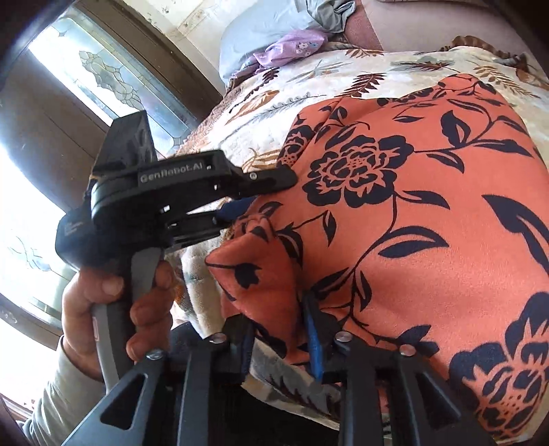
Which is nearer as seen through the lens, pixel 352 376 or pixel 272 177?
pixel 352 376

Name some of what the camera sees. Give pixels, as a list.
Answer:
- stained-glass window (103, 79)

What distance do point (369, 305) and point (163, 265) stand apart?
0.127m

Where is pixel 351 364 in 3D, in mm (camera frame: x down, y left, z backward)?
(42, -25, -61)

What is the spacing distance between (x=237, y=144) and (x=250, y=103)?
0.788 ft

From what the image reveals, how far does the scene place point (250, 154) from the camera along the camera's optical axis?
292 millimetres

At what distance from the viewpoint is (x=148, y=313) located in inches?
4.24

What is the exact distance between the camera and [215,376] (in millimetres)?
63

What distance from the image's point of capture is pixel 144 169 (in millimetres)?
94

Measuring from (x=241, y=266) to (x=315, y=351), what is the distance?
0.172 feet

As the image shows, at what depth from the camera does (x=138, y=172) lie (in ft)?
0.305

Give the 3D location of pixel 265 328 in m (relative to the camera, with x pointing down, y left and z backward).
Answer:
(0.043, 0.006, -0.100)

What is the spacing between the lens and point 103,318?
0.305 feet

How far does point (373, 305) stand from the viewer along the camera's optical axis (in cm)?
9.4

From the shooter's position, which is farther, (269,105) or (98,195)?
(269,105)

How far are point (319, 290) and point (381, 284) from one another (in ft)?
0.117

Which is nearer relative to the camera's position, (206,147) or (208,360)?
(208,360)

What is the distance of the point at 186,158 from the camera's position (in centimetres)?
10.6
